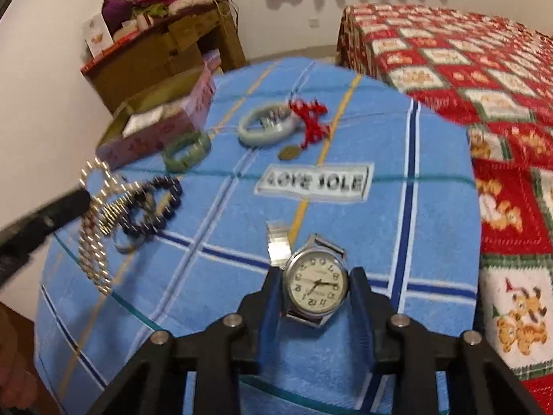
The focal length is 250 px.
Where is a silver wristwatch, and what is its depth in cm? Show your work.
Position in the image: (315, 273)
Endpoints: (283, 276), (346, 270)
Size in the image = √((346 - 283)² + (276 - 270)²) = 63 px
Real size ≈ 2.9 cm
Distance = focal length × real size / size in the image = 250 × 2.9 / 63 = 11.5 cm
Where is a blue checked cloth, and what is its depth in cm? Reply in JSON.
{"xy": [315, 404], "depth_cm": 10.0}
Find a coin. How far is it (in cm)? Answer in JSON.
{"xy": [290, 151], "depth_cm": 23.7}
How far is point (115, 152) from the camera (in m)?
0.28
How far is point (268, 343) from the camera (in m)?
0.07
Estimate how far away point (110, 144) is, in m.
0.27
